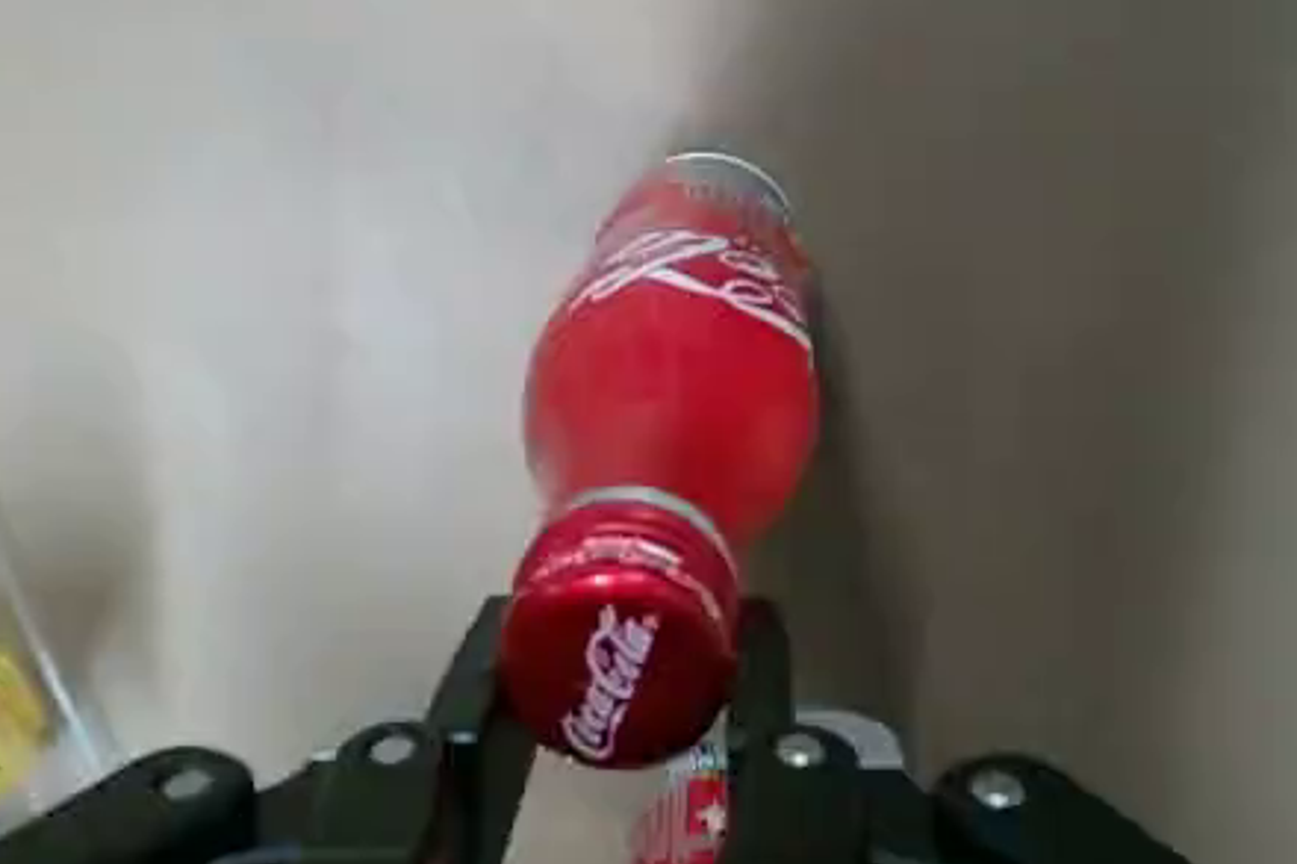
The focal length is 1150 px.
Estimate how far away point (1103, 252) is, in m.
0.327
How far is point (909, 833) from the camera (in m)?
0.104
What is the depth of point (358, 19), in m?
0.324
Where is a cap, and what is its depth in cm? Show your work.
Position in the image: (620, 614)
Edges: (607, 766), (629, 501)
Apparent size = sqrt((629 - 607)^2 + (766 - 501)^2) = 266 px
Physical size ≈ 3.1 cm
Distance = focal length * physical size / apparent size = 1150 * 3.1 / 266 = 13.4 cm
